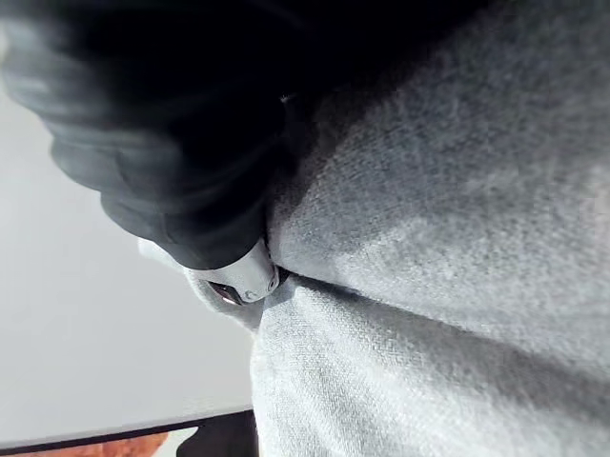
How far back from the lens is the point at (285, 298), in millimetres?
111 millimetres

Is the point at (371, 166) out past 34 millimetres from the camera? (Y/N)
Y

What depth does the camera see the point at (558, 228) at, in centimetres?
5.5 centimetres

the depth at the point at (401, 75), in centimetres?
5.2 centimetres

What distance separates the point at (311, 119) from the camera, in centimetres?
6.7 centimetres

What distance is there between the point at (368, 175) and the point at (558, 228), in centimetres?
3.8 centimetres

